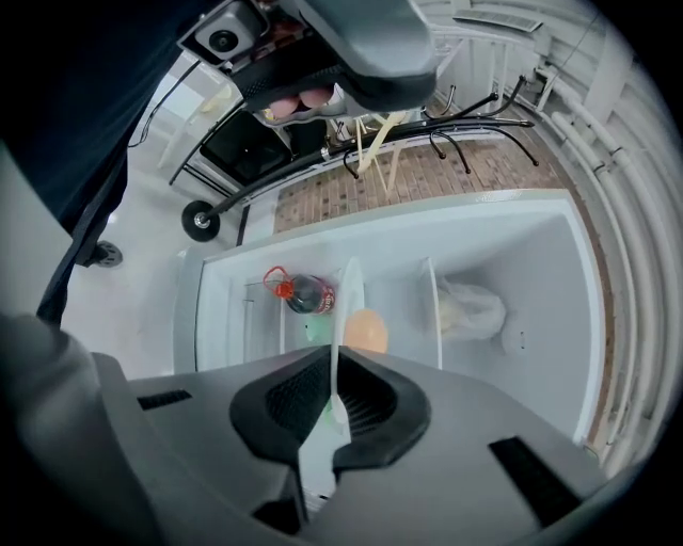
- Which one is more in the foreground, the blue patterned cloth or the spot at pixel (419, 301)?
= not found
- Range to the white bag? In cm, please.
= 33.5
